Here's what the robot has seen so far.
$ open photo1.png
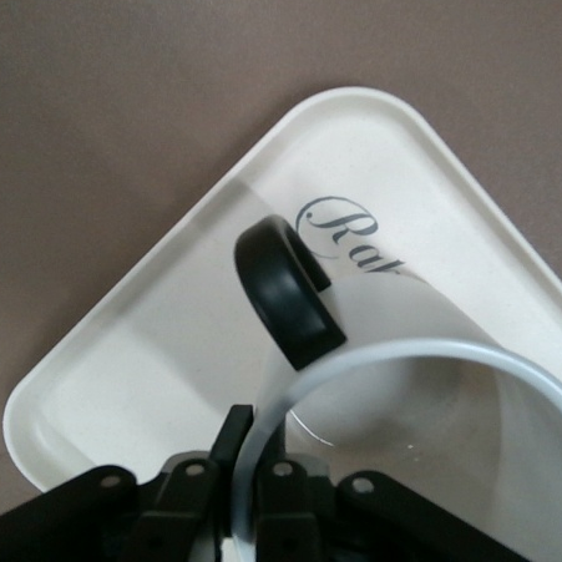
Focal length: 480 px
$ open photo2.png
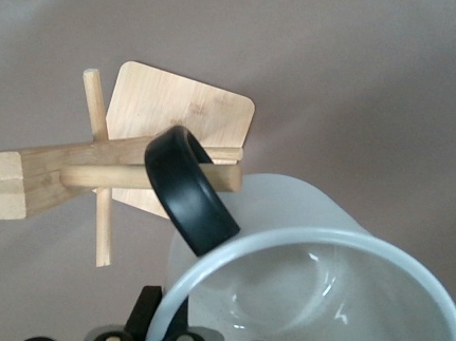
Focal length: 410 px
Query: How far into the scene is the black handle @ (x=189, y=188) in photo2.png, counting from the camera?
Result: 4.7 in.
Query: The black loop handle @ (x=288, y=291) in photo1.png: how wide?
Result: 0.6 in.
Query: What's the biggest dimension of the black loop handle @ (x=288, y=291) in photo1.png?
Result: 1.5 in.
